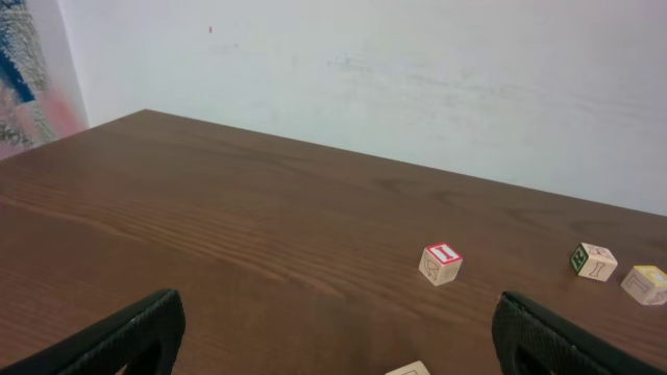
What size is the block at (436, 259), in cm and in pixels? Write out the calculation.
Physical size ~ 4.2 cm
Endpoints: (425, 248), (454, 277)
Size in the image = sqrt((454 - 425)**2 + (277 - 248)**2) = 41 px
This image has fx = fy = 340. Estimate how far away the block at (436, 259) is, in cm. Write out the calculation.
Distance = focal length * physical size / size in the image = 340 * 4.2 / 41 = 34.8 cm
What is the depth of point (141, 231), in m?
0.379
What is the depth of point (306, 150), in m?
0.625
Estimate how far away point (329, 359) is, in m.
0.270
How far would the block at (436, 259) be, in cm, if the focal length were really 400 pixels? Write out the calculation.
Distance = focal length * physical size / size in the image = 400 * 4.2 / 41 = 41.0 cm
